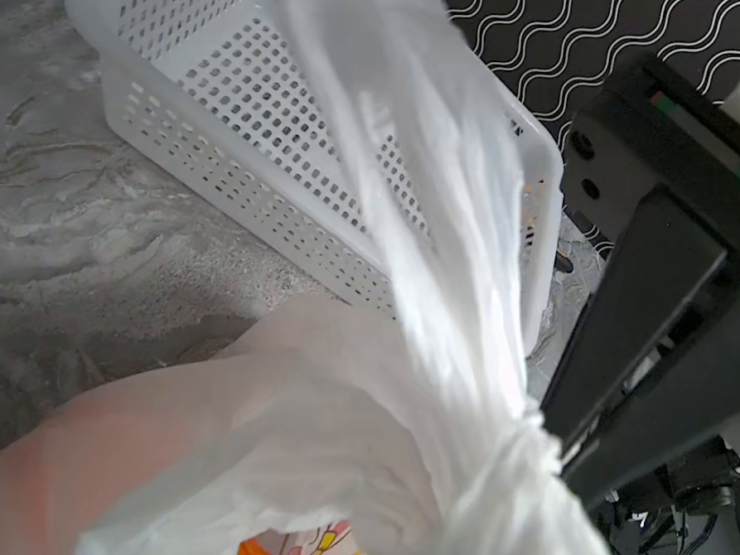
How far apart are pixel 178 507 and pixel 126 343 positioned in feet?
0.804

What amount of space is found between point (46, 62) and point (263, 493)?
36.5 cm

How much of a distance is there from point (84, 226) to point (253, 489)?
28.6 centimetres

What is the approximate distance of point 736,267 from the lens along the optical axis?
88mm

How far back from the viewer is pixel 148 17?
1.274ft

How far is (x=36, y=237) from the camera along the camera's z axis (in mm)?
370

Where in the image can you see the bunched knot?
(519, 446)

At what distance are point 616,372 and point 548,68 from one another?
613mm

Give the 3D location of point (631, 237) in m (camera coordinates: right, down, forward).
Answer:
(0.050, -0.007, 0.098)

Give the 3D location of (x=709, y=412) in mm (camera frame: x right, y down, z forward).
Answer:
(64, 25, 98)

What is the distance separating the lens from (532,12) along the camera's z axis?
60.9cm

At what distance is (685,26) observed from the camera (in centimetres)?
51.5

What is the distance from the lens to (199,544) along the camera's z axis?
93 millimetres

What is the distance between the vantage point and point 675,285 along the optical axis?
9.3 centimetres

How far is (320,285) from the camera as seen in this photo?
0.453 meters
